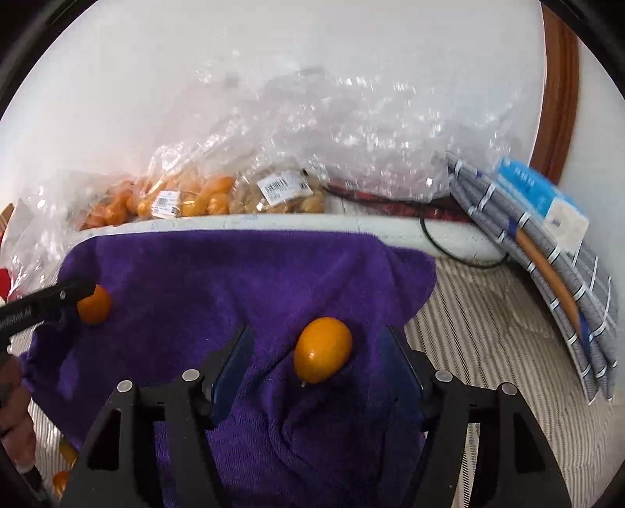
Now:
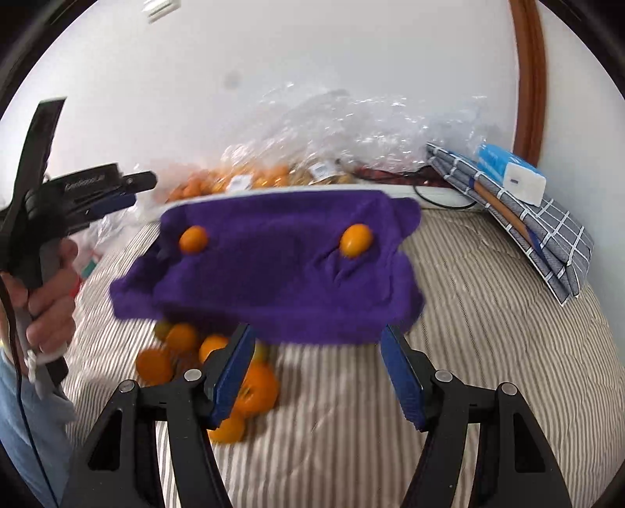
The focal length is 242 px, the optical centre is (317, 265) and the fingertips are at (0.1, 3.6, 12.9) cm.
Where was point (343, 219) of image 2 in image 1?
[307, 285]
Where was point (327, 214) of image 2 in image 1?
[281, 272]
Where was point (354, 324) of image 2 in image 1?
out of view
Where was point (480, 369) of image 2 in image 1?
out of view
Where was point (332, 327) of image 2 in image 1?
out of view
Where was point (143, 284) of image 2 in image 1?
[45, 367]
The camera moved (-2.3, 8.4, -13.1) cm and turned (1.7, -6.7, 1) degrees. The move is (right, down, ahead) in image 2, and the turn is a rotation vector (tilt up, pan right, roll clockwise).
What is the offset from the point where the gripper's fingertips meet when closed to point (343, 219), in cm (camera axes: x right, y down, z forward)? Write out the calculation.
Same point in image 1: (307, 285)
Lens distortion: small
Without the rotation = (307, 285) rotated by (-1.7, 6.7, -1) degrees = (336, 292)
Shift in y = 292 − 219 = 73 px
Pixels from centre = 292 − 265 = 27 px
Depth = (focal length × move down − pixels from centre × move ahead) / shift = (242 × 8.4 − 27 × (-13.1)) / 73 = (2032.8 − (-353.7)) / 73 = 2386.5 / 73 = 32.7 cm
Right of the camera ≈ 3.7 cm
Down from the camera ≈ -6.3 cm
From the fingertips = (right, down, depth) − fingertips = (3.7, -6.3, 32.7) − (0.1, 3.6, 12.9) = (3.6, -9.9, 19.8) cm
Between the fingers? no
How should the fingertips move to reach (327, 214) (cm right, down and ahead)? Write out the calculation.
Same point in image 1: (281, 272)
Lens distortion: small
Without the rotation = (281, 272) rotated by (-1.7, 6.7, -1) degrees = (310, 279)
Shift in y = 279 − 214 = 65 px
Pixels from centre = 279 − 265 = 14 px
Depth = (focal length × move down − pixels from centre × move ahead) / shift = (242 × 8.4 − 14 × (-13.1)) / 65 = (2032.8 − (-183.4)) / 65 = 2216.2 / 65 = 34.1 cm
Right of the camera ≈ 1.5 cm
Down from the camera ≈ -7.3 cm
From the fingertips = (right, down, depth) − fingertips = (1.5, -7.3, 34.1) − (0.1, 3.6, 12.9) = (1.4, -10.9, 21.2) cm
Between the fingers? no
